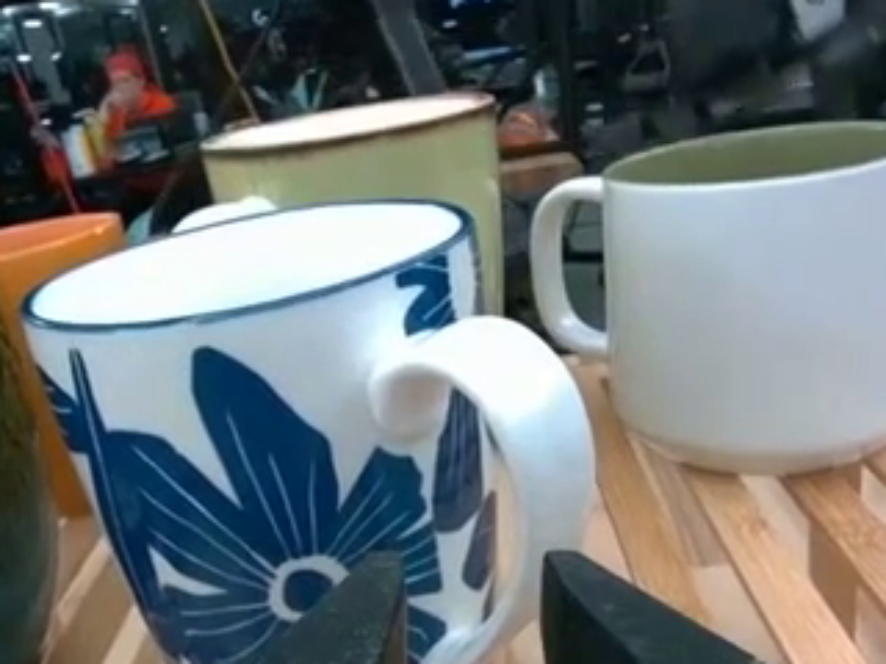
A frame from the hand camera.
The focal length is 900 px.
Turned upside down by a half turn, would the image show the blue-flowered mug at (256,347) in its right half?
yes
Does hugging the left side of the frame give more or less clearance from the blue-flowered mug than hugging the right side?
less
